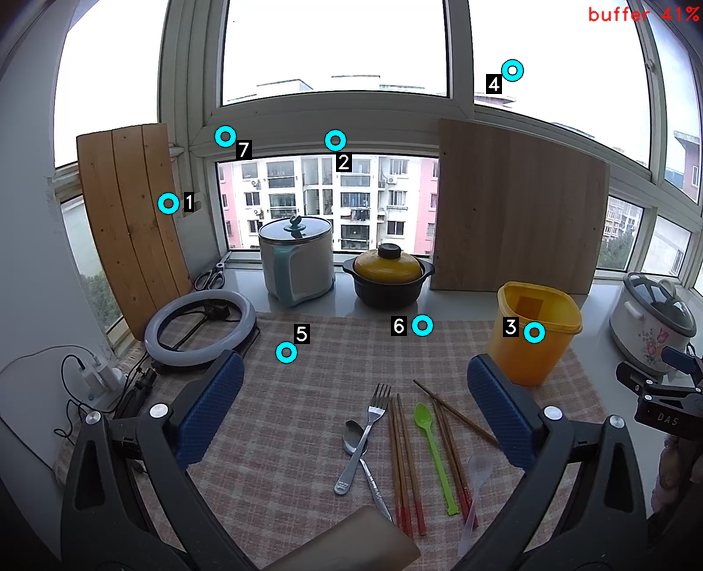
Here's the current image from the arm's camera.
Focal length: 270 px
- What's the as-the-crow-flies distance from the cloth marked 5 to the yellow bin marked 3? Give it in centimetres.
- Approximately 40.6 cm
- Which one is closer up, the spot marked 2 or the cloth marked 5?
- The cloth marked 5
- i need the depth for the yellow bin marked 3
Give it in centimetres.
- Approximately 30.9 cm
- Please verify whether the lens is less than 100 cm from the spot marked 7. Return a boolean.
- True
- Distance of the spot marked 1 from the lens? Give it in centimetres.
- Approximately 52.8 cm
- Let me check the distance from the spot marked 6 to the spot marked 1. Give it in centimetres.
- Approximately 65.1 cm
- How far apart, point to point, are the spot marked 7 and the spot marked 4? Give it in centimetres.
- Approximately 79.6 cm
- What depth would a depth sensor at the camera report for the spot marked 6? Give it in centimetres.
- Approximately 52.9 cm
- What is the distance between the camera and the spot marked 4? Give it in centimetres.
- Approximately 47.8 cm
